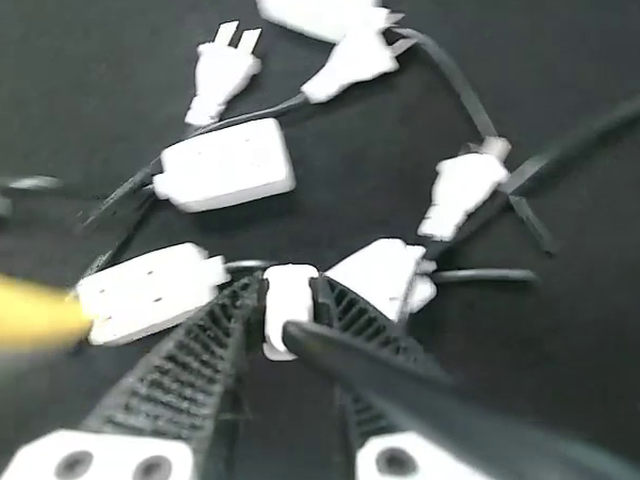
Q: What's the spatial distance between the surface at (x=237, y=1) and the surface at (x=82, y=315)? Answer in a sentence.
A: The distance from the surface at (x=237, y=1) to the surface at (x=82, y=315) is 17.1 centimeters.
Q: checking depth order, the surface at (x=141, y=370) or the surface at (x=433, y=461) nearer the camera? Answer in a sentence.
A: Of the surface at (x=141, y=370) and the surface at (x=433, y=461), the one in front from the camera's view is the surface at (x=433, y=461).
Q: What's the extra depth of the surface at (x=18, y=236) beyond the surface at (x=82, y=315)? Answer in a sentence.
A: Subtracting the depth of the surface at (x=82, y=315) from that of the surface at (x=18, y=236) gives 6.7 centimeters.
